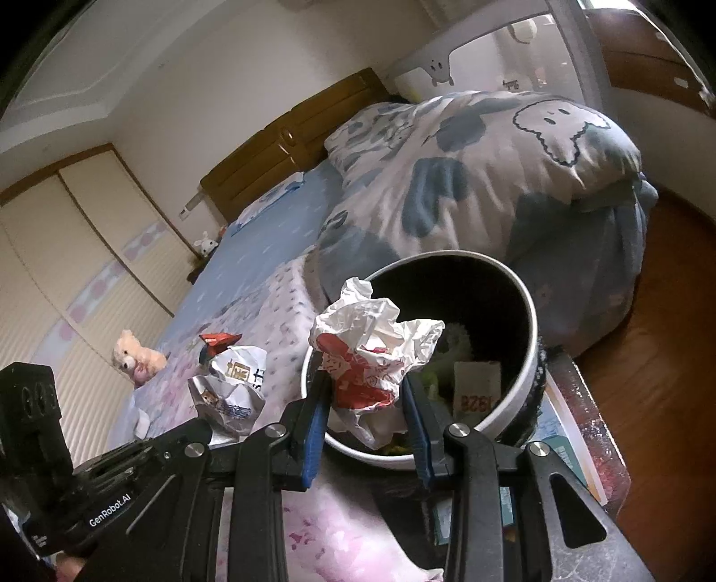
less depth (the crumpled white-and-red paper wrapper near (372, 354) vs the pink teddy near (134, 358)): crumpled white-and-red paper wrapper
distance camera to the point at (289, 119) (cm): 181
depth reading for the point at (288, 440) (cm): 7
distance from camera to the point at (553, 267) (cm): 38
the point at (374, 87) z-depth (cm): 171
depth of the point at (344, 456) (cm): 19
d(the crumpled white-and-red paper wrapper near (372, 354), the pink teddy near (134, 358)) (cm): 88
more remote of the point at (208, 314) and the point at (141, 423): point at (208, 314)
